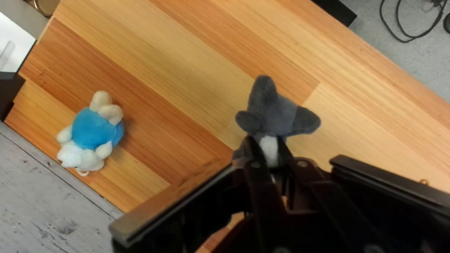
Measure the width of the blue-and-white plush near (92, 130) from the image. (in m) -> 0.040 metres
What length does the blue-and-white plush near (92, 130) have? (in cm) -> 6.7 centimetres
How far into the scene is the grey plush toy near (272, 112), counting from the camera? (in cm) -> 17.2 centimetres
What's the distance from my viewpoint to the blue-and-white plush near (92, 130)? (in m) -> 0.208 metres
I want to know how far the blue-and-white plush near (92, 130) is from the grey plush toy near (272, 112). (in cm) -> 14.3 centimetres
